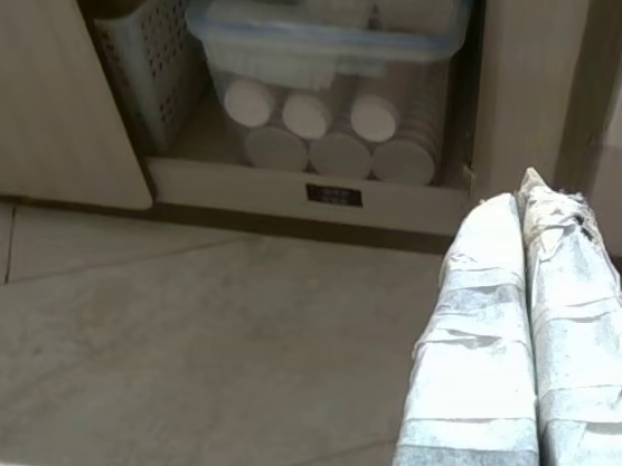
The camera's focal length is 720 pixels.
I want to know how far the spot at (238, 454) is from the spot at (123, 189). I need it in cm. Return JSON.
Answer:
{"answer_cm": 37}
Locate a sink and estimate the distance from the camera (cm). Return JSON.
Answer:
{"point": null, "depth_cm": null}
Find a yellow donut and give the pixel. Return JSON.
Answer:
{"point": null}
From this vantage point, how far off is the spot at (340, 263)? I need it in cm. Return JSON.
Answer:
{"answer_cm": 96}
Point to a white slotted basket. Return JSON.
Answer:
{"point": [153, 47]}
